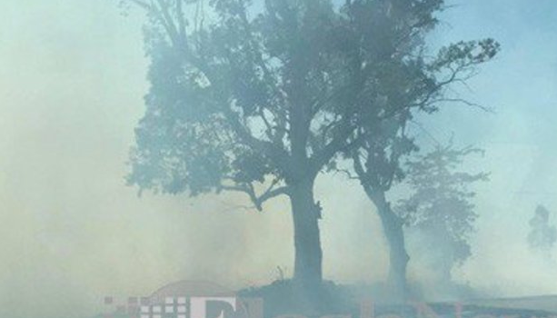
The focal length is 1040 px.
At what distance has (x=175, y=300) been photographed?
25.1 m

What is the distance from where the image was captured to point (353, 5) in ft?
108

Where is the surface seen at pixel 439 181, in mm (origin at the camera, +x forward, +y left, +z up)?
(65499, -10180, -1405)

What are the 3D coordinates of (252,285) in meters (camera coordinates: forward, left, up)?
(43.46, 1.09, -5.28)

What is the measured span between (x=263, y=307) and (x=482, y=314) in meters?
7.56

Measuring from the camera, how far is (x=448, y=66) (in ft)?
112

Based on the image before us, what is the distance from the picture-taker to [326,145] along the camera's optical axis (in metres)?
33.9

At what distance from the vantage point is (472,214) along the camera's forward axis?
2631 inches

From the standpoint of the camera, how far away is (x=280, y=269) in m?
37.4

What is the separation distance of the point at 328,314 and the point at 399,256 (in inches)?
701

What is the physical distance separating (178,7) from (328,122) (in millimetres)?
6287

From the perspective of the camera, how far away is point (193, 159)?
113ft

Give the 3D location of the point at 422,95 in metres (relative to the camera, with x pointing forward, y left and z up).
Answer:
(33.79, -4.68, 2.06)

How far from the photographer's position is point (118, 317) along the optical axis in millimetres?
25916

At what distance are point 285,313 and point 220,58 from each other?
8.14m

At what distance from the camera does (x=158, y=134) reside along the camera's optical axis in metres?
34.2
